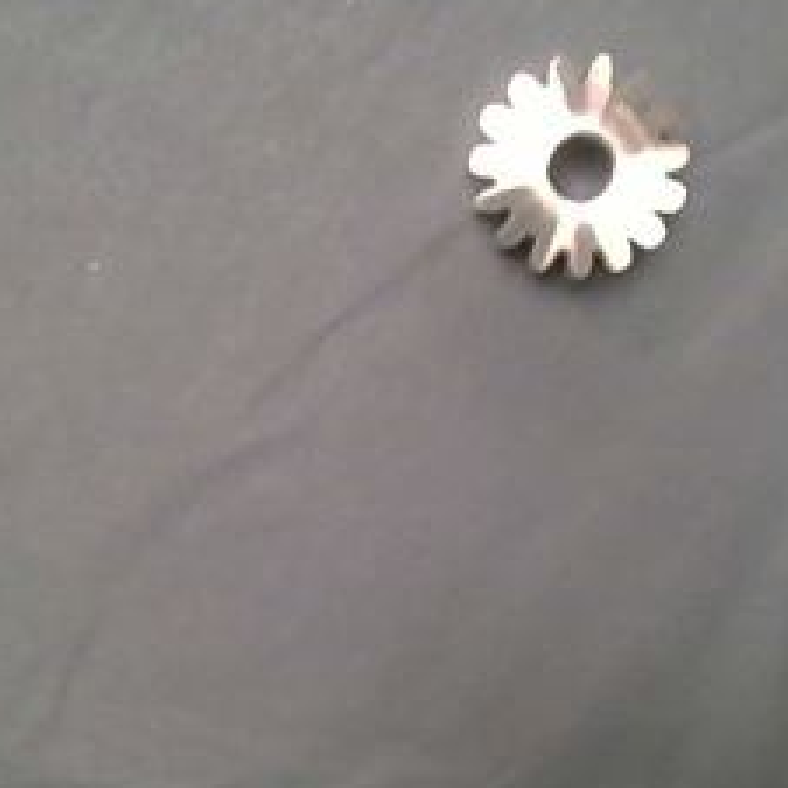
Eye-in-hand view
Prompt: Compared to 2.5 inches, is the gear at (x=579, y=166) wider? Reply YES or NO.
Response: NO.

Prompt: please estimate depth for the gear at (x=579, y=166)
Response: 12.9 inches, roughly.

